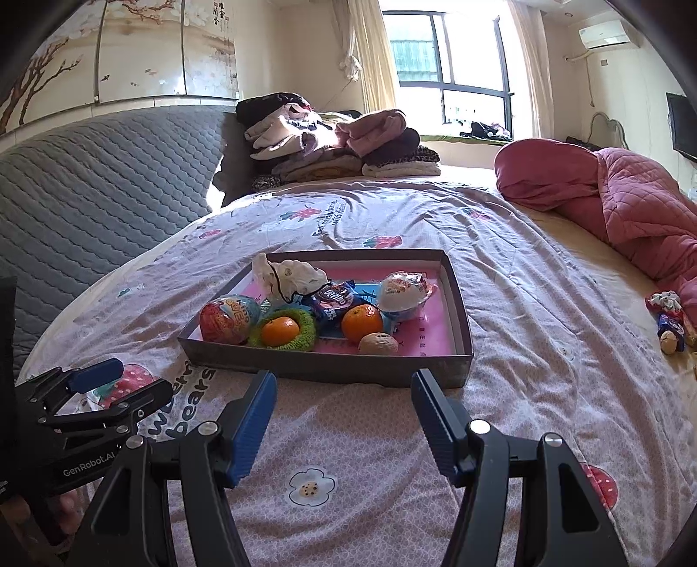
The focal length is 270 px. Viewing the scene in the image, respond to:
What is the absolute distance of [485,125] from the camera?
2284mm

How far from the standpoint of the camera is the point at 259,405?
9.3 centimetres

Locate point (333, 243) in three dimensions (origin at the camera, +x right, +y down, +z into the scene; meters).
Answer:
(-0.024, -0.119, 0.507)

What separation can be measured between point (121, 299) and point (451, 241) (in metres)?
0.672

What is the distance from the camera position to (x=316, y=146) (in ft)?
3.950

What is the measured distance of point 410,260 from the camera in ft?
1.286

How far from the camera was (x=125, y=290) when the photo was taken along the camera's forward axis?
1.431ft

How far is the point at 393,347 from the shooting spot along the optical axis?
22.4 cm

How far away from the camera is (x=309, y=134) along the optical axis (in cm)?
117.3

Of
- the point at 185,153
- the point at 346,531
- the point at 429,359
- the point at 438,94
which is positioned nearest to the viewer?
the point at 346,531

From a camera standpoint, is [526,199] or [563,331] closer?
[563,331]

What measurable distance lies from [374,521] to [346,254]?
35.6cm

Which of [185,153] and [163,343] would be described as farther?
[185,153]

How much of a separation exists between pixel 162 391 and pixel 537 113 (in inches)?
127.03

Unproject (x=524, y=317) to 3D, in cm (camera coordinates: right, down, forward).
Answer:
(20.4, 1.4, 25.7)

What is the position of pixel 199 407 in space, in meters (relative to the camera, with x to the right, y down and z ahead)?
(-0.138, 0.096, 0.212)

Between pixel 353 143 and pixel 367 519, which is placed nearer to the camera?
pixel 367 519

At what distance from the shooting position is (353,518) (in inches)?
5.10

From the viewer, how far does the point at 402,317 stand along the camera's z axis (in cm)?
26.1

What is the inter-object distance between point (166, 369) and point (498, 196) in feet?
2.850

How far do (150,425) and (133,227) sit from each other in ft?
2.591

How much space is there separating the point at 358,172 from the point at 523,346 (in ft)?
4.039

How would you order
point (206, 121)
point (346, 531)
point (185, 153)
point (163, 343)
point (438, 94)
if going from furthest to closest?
point (438, 94) → point (206, 121) → point (185, 153) → point (163, 343) → point (346, 531)
